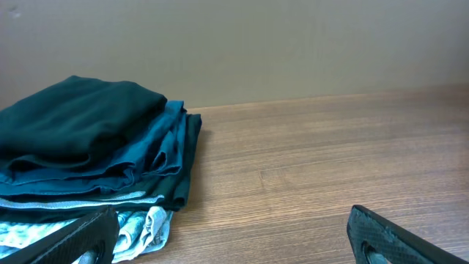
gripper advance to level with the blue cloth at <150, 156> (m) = 0.19
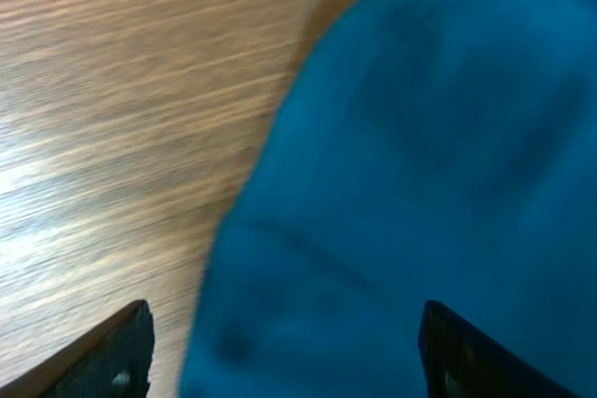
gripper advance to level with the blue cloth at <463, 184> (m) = 0.06
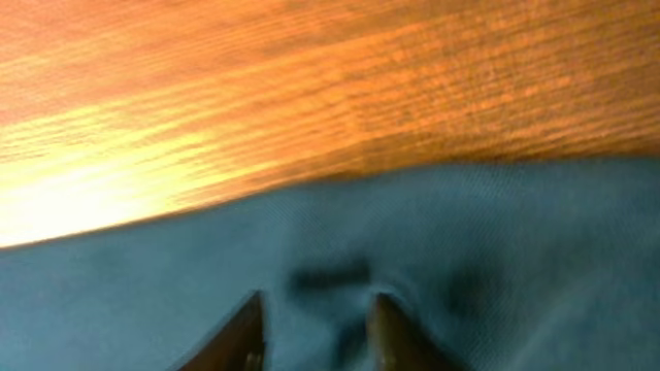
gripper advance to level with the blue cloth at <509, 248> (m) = 0.02
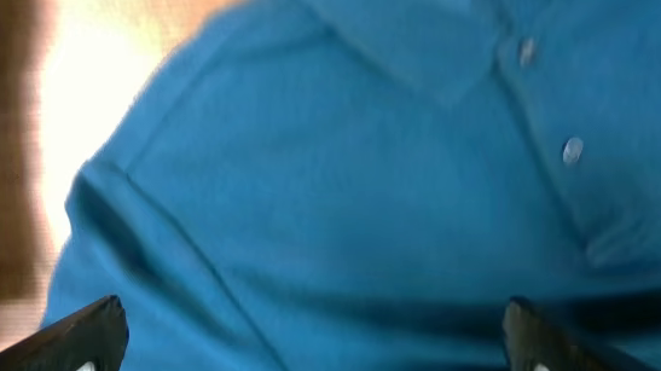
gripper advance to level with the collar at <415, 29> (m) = 0.16
